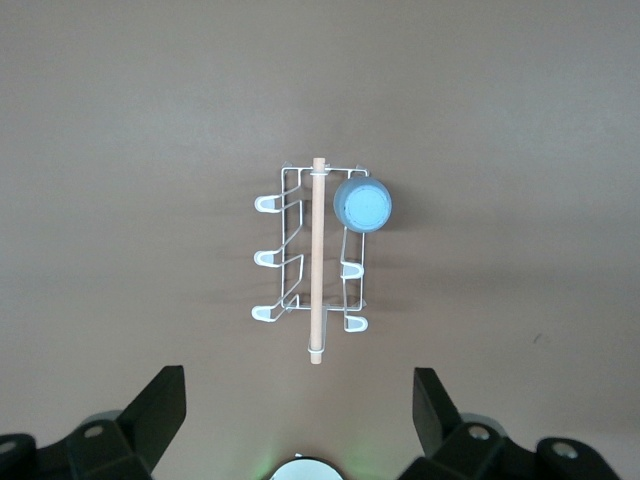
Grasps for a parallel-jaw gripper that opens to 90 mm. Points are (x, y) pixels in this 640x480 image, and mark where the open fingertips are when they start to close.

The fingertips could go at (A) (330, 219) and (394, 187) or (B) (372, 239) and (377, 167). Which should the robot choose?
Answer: B

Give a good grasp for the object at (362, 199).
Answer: [[354, 169], [373, 237]]

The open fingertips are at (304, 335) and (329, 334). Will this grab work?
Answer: No

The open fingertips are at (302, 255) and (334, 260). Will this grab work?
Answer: Yes

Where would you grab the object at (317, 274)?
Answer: [[305, 260], [331, 260]]

